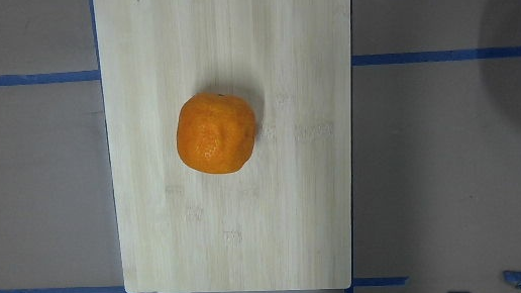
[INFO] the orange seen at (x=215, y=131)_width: 6.9 cm
